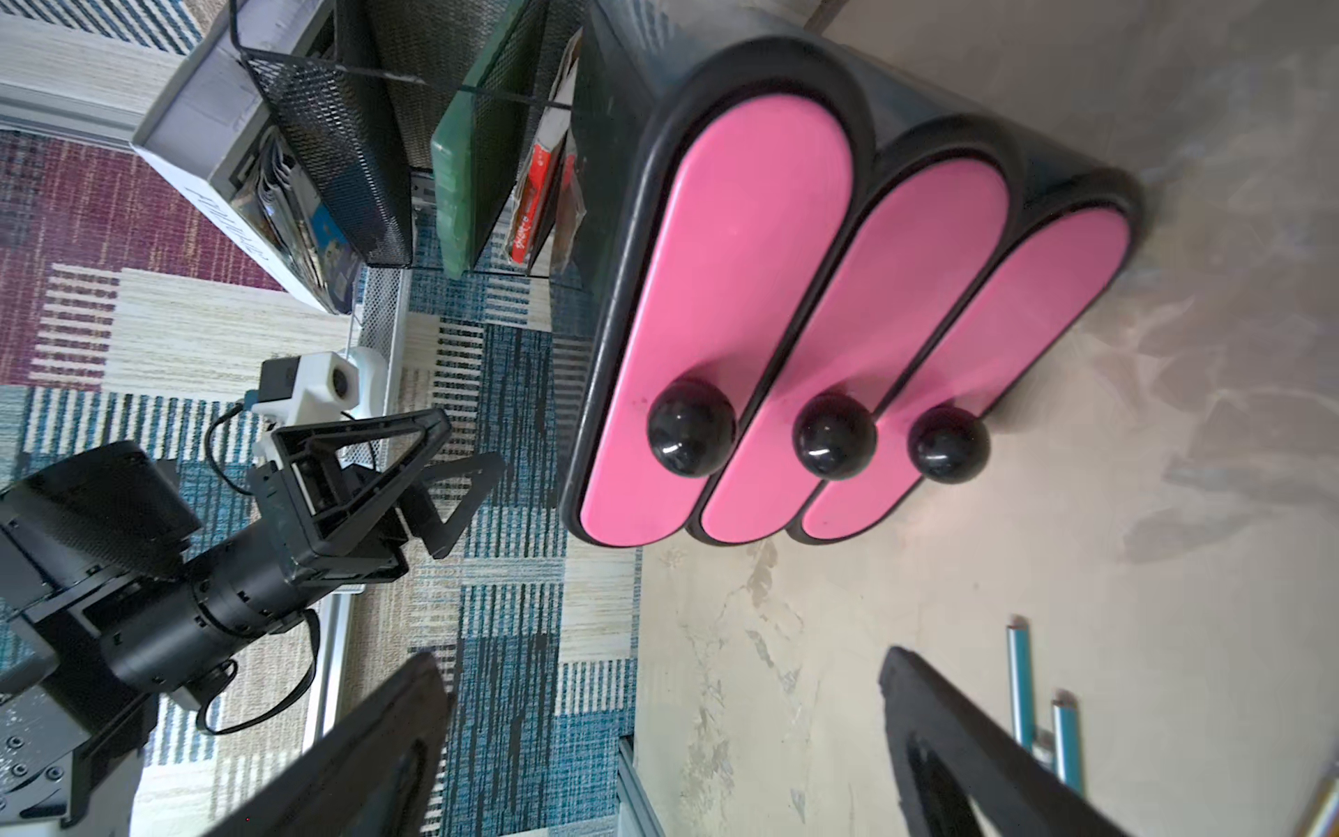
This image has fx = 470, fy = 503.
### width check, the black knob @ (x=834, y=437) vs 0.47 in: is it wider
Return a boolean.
True

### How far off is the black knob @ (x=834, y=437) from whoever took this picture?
I'd say 6.7 in.

